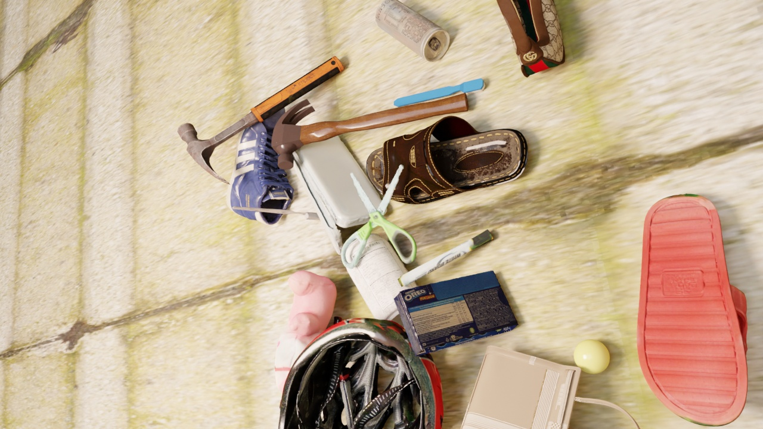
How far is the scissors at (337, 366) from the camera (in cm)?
87.8
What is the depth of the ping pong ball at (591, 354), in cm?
64.9
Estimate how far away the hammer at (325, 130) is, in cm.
86.4
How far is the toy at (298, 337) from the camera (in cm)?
87.6
